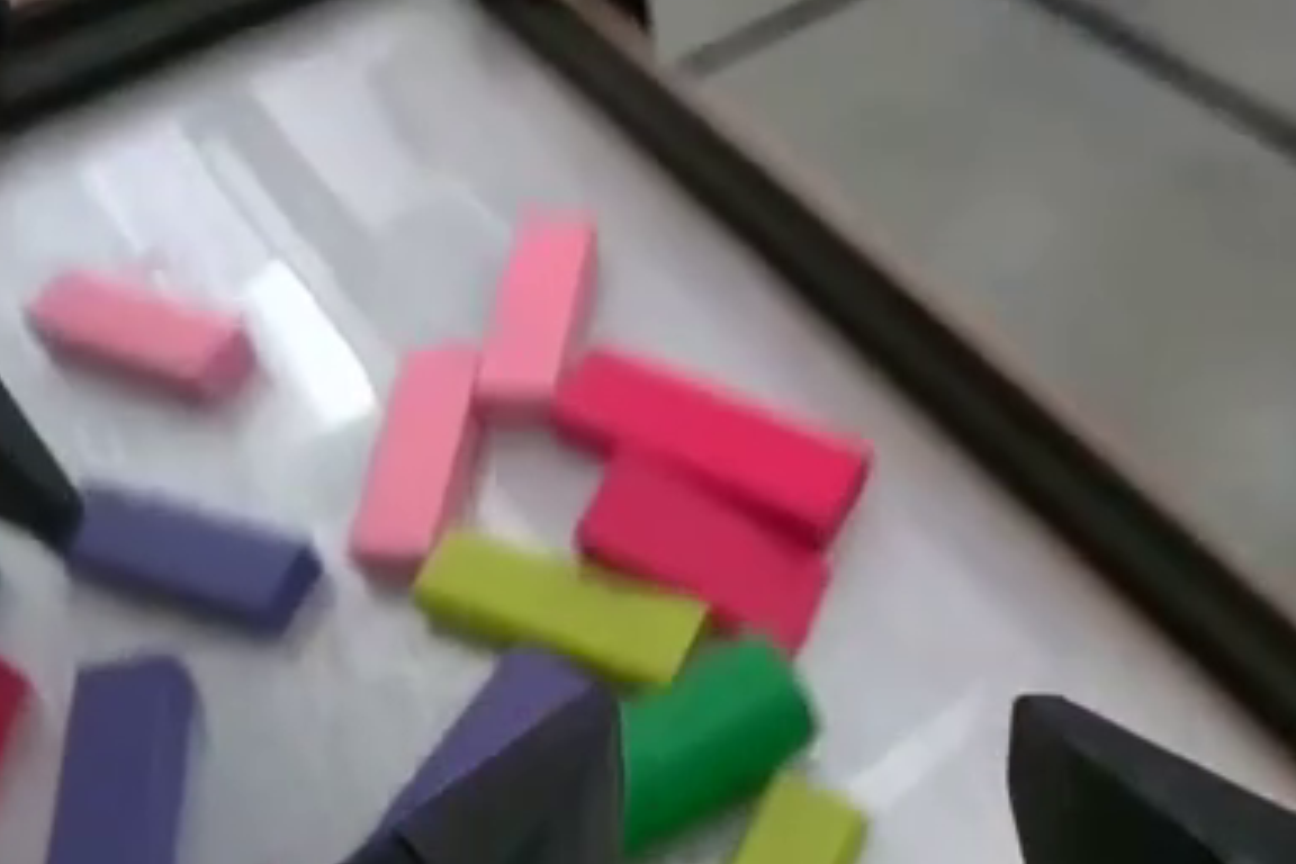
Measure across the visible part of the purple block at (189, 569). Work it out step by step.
Real span ≈ 2.6 cm
Opposite edges: (180, 601), (207, 514)
Span in pixels = √((207 − 180)² + (601 − 514)²) = 91 px
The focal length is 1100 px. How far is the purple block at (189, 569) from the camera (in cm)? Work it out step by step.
Depth = focal length × real span / span in pixels = 1100 × 2.6 / 91 = 31.4 cm
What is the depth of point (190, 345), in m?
0.35
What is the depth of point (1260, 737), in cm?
26.7
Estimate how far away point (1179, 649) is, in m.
0.28
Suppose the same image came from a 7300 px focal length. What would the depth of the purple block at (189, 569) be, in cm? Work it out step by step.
Depth = focal length × real span / span in pixels = 7300 × 2.6 / 91 = 208.6 cm
